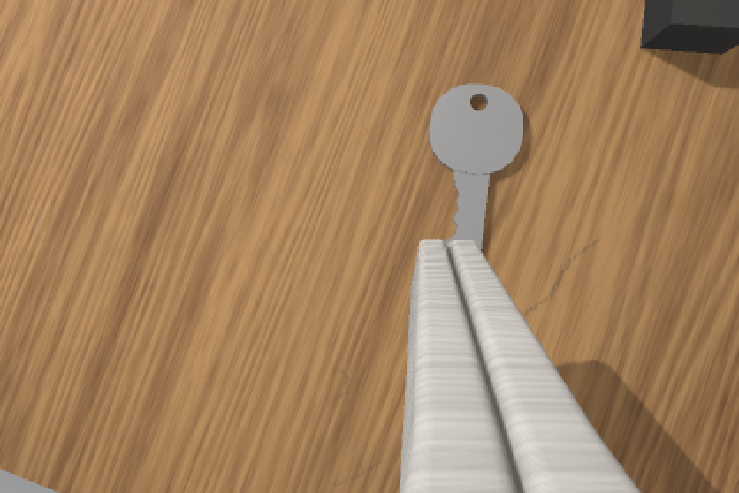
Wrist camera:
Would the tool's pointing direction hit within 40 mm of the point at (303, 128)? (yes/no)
Yes
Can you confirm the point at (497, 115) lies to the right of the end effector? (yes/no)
Yes
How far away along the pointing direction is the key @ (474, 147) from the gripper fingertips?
3.8 cm more.
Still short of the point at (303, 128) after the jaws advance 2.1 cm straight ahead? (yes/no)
Yes
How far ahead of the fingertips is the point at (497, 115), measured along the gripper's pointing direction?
Roughly 4.2 cm.
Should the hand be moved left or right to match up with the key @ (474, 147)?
Looks like right.
